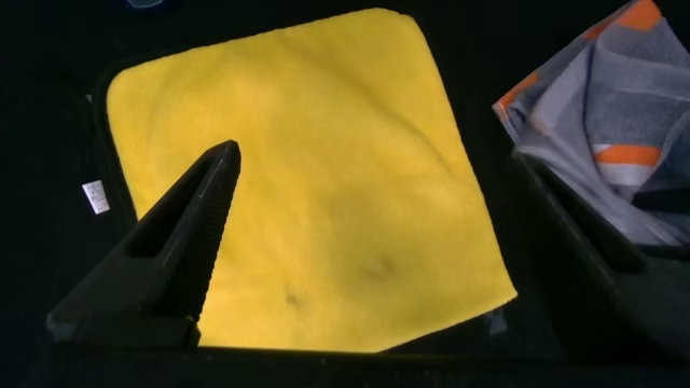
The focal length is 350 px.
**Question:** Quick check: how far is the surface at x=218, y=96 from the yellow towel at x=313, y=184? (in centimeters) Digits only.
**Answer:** 10.0

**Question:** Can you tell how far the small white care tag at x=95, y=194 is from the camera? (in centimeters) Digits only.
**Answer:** 26.5

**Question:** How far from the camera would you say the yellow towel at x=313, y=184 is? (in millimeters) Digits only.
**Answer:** 277

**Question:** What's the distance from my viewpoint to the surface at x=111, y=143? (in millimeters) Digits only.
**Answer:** 267

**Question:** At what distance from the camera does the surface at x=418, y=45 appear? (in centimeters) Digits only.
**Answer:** 28.0

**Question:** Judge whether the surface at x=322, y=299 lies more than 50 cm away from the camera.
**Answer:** no

